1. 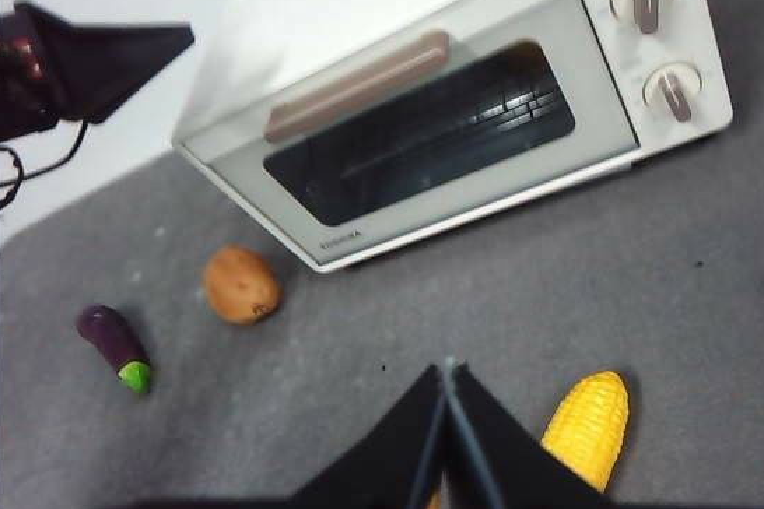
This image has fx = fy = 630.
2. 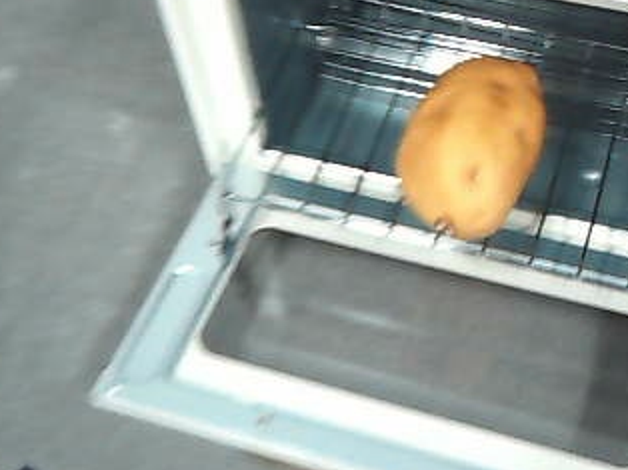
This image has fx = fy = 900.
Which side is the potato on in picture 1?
left

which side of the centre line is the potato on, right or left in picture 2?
right

